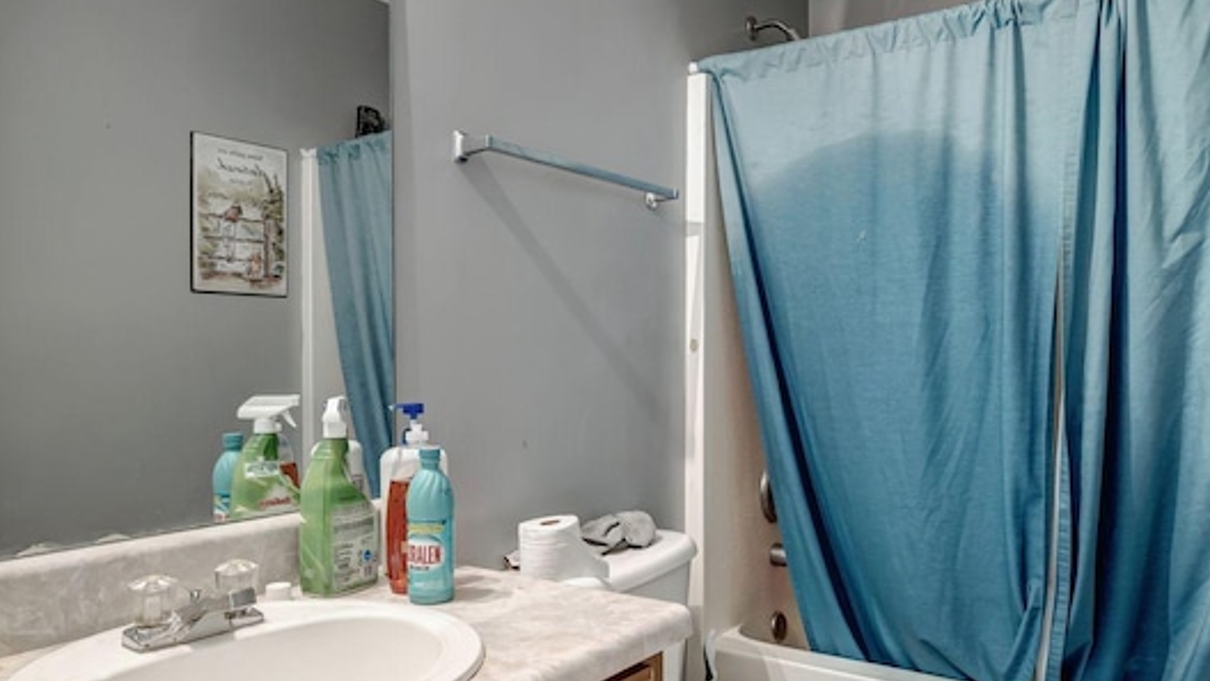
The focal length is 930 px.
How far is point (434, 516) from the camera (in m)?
1.254
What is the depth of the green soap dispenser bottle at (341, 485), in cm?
126.6
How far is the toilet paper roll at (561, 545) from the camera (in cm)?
158.7
